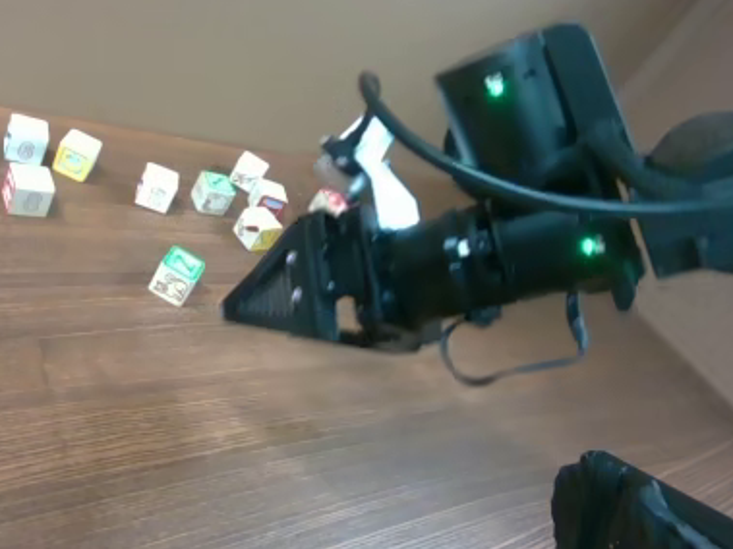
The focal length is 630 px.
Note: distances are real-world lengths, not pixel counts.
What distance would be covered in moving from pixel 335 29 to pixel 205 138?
0.623ft

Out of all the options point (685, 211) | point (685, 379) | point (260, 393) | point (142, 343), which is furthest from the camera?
point (685, 379)

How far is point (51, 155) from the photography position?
0.524 m

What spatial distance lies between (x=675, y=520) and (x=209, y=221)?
548mm

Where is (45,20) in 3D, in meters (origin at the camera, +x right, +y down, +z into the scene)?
(-0.282, -0.225, 0.512)

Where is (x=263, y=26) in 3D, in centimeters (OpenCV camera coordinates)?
(-10.8, -26.0, 64.4)

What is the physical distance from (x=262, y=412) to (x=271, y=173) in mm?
363

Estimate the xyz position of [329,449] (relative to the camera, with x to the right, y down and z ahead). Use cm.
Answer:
(-2.8, 12.8, 46.4)

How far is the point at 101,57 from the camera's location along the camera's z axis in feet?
1.855

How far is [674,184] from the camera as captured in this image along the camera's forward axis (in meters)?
0.279

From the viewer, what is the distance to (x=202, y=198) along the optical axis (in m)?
0.588

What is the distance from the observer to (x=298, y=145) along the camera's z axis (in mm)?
800

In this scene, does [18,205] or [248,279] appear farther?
[18,205]

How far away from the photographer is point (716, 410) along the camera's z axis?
3.134 ft

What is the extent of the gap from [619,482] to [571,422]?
2.117 ft

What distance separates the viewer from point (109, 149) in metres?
0.581

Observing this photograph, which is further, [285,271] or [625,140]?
[285,271]

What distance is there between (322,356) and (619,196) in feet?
0.970

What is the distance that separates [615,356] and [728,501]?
0.206 m

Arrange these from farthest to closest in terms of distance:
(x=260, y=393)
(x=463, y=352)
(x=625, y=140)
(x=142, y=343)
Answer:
(x=463, y=352) → (x=260, y=393) → (x=142, y=343) → (x=625, y=140)

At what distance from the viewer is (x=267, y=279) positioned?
0.352 meters

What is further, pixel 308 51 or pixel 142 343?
pixel 308 51

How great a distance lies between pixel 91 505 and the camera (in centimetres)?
32.6
